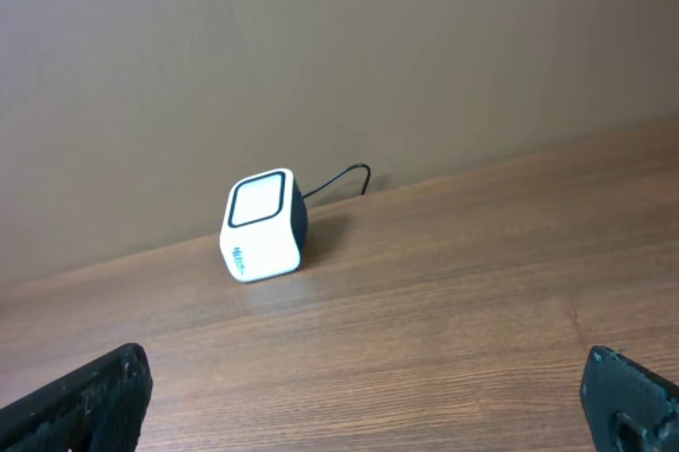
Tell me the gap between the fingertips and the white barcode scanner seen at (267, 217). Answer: around 432 millimetres
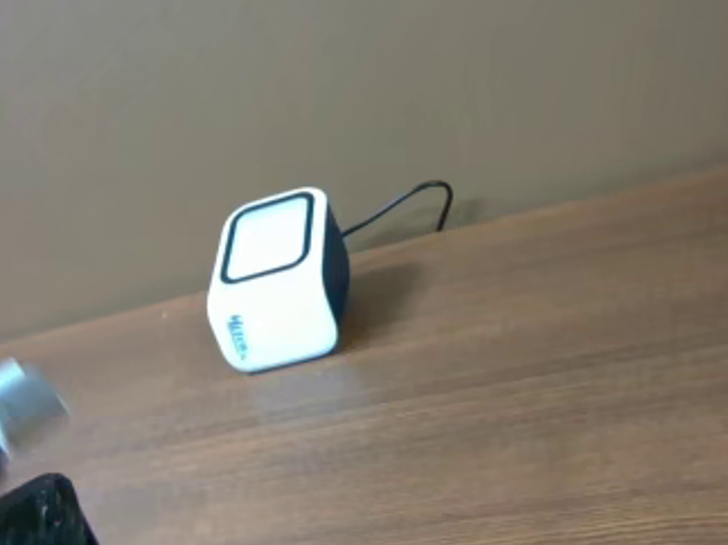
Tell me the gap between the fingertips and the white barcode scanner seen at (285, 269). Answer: around 431 millimetres
